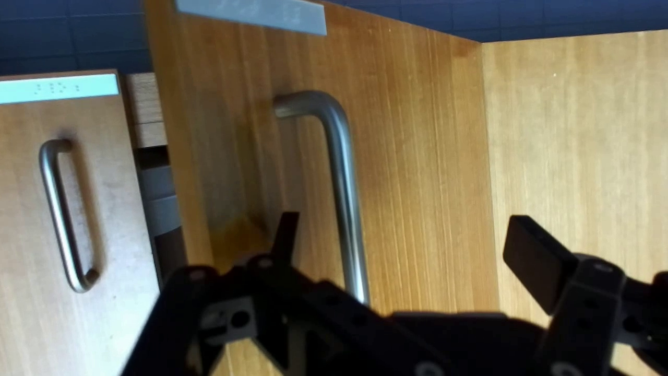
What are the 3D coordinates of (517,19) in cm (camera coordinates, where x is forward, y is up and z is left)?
(69.4, 30.5, -33.2)

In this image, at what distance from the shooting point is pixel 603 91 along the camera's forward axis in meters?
0.39

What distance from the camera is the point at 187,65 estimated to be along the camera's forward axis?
0.13 m

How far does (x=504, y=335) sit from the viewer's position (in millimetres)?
89

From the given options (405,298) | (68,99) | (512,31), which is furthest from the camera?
(512,31)

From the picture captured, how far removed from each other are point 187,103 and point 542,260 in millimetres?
134

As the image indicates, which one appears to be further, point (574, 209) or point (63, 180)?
point (574, 209)

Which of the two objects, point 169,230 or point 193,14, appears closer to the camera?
point 193,14

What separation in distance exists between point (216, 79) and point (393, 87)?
126 millimetres

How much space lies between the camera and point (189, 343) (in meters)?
0.08

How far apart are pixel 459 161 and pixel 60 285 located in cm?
31.3

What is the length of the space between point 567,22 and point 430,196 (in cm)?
66.3

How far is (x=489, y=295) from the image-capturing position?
0.36 metres

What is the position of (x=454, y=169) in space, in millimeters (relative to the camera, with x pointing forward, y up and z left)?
(304, 15, -96)

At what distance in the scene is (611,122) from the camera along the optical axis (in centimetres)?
39.8

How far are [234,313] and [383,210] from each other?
0.422ft

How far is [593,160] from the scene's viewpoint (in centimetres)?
39.7

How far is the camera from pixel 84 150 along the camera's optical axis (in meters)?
0.27

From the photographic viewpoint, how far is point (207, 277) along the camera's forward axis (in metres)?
0.11

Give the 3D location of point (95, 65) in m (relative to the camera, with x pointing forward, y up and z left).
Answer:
(0.540, 0.173, 0.336)

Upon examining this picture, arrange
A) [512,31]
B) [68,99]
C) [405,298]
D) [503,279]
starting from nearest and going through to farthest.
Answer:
[405,298] → [68,99] → [503,279] → [512,31]

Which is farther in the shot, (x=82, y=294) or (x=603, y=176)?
(x=603, y=176)

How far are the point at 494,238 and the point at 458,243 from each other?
88mm
